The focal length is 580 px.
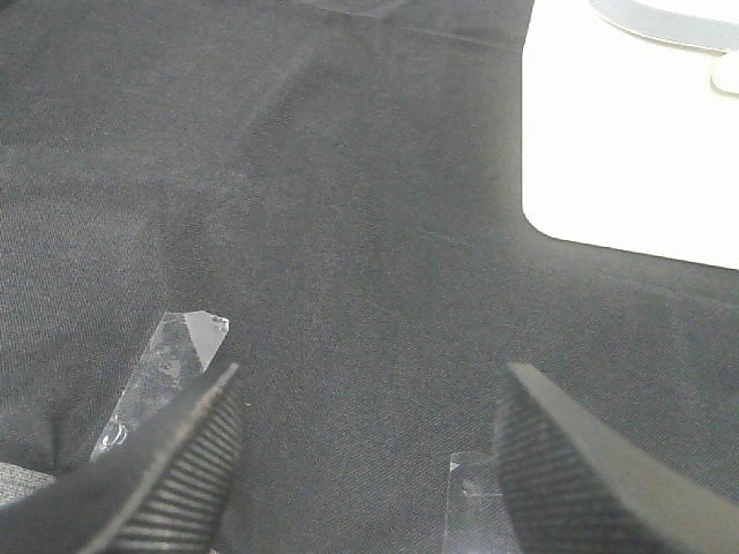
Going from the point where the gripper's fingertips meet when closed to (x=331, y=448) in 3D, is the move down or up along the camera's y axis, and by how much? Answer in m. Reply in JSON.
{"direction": "down", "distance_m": 0.083}

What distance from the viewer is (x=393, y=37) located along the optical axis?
2.050 feet

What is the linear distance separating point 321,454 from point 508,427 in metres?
0.252

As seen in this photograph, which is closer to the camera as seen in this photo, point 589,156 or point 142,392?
point 142,392

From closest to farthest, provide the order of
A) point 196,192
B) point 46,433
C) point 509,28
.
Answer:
1. point 46,433
2. point 196,192
3. point 509,28

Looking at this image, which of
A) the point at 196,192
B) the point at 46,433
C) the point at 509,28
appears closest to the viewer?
the point at 46,433

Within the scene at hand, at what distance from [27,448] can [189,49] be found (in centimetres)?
40.2

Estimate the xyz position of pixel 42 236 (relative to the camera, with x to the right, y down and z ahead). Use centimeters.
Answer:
(-23.8, -1.5, 42.3)

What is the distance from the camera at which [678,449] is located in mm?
365

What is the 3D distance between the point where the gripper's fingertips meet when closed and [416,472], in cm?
24.3

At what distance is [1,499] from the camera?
315mm

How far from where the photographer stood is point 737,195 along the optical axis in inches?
19.16

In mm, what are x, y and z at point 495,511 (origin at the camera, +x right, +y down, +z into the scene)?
(72, 146, 333)

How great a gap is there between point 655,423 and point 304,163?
12.85 inches

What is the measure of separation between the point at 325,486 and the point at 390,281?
6.04 inches

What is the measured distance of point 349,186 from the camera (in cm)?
48.3

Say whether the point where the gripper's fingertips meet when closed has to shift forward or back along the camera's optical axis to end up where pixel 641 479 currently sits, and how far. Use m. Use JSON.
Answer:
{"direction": "back", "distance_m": 0.044}

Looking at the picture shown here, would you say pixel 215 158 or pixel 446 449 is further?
pixel 215 158

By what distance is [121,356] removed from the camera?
371mm

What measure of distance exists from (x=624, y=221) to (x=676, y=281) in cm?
6.0

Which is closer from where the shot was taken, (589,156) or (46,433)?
(46,433)

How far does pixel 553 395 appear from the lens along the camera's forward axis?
103 mm

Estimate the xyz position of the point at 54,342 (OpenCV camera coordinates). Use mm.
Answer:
(-201, 55, 373)

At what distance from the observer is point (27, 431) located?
0.337 meters

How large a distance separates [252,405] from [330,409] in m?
0.049

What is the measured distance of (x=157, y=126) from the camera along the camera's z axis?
50.6 cm

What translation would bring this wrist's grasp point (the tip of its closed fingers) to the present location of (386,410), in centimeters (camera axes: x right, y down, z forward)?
(1.0, 6.5, 24.4)
